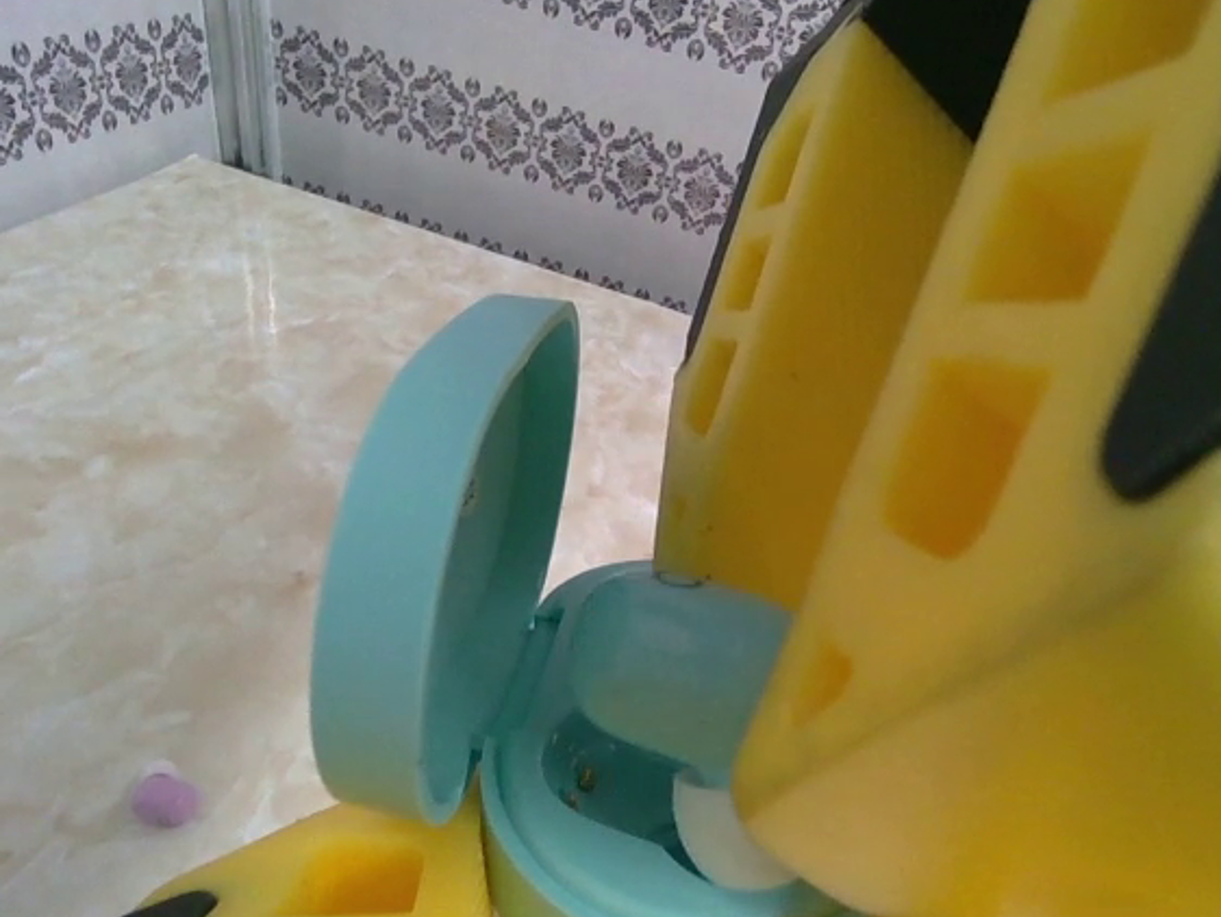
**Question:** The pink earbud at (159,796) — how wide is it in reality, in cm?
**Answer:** Best guess: 2.3 cm.

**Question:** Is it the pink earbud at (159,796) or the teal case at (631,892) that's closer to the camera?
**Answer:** The teal case sits closer.

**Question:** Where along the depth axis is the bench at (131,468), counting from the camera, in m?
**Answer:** Looks like 0.435 m.

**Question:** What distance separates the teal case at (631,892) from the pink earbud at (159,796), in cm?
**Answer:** Around 30.9 cm, point to point.

